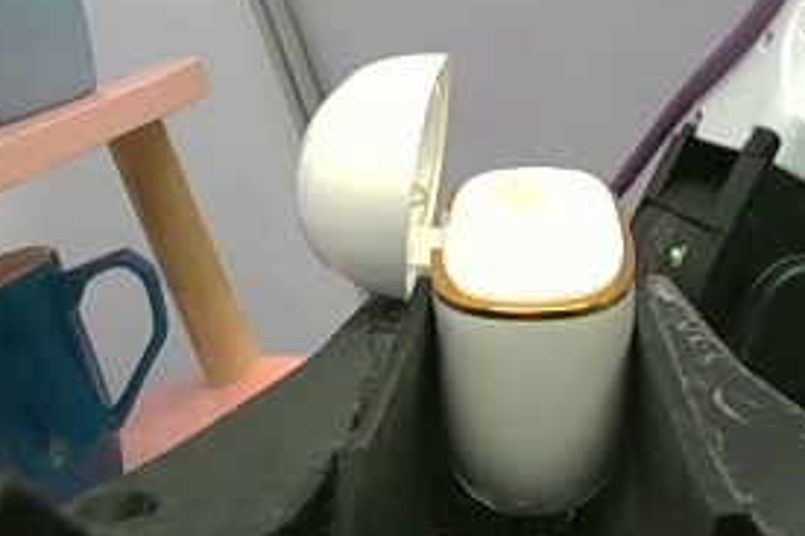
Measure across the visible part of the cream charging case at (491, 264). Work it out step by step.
Actual span: about 5.6 cm
Edge pixels: (367, 69), (615, 459)
Apparent span = sqrt((615 - 367)^2 + (459 - 69)^2) = 462 px
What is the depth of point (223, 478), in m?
0.08
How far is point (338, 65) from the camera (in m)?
1.04
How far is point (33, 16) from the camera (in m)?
0.50
